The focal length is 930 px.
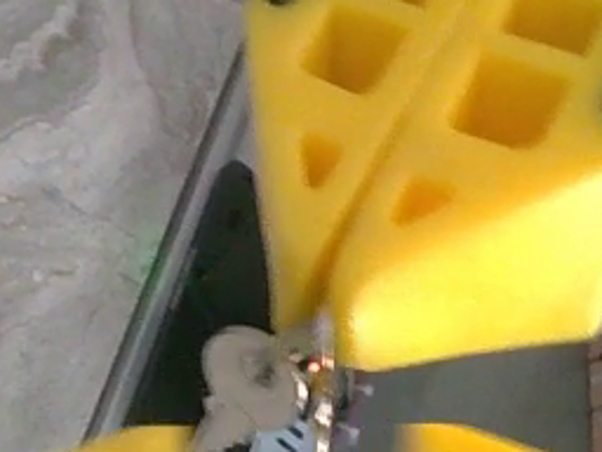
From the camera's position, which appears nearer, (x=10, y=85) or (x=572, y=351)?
(x=10, y=85)

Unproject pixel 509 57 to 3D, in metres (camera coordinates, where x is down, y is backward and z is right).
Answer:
(-0.018, -0.100, 0.023)

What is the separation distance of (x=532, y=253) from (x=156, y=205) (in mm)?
435

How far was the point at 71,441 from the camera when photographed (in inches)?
16.66

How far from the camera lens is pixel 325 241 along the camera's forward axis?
9.6cm

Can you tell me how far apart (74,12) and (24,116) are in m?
0.088

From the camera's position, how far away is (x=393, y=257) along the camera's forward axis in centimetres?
9.4

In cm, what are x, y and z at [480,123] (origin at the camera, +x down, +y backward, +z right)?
(-1.2, -10.6, 2.1)

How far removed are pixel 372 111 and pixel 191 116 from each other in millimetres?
481

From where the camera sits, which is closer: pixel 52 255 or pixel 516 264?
pixel 516 264

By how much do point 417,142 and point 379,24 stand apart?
17mm

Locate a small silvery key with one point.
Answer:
(255, 387)

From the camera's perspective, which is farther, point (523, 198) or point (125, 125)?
point (125, 125)

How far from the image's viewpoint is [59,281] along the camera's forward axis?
17.75 inches

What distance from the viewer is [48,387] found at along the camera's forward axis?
42.5 cm

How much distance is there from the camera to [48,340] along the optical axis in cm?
43.4

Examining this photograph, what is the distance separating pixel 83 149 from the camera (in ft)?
1.625

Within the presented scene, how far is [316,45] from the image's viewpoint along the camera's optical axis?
10.8cm
